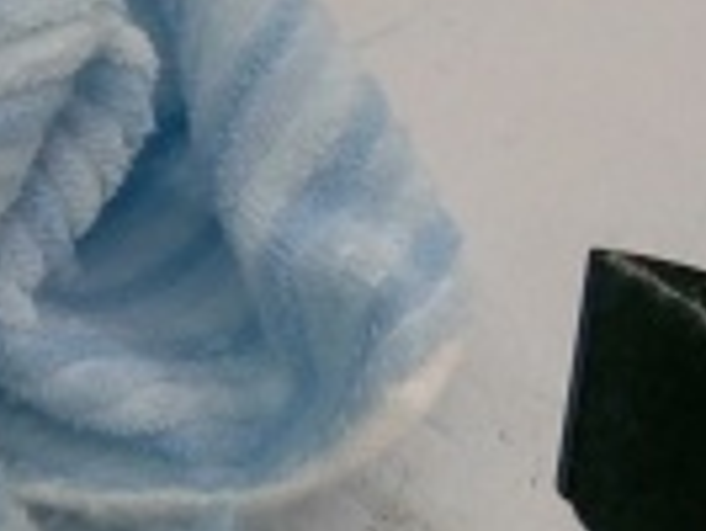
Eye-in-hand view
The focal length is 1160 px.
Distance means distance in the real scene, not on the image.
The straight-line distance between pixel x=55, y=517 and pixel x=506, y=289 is 9 cm.
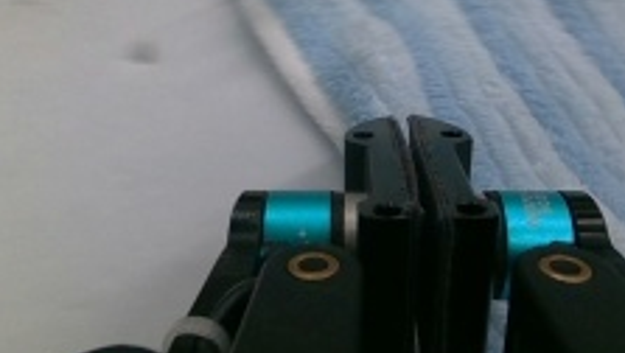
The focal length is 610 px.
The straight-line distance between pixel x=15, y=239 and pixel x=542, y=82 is 10 cm.
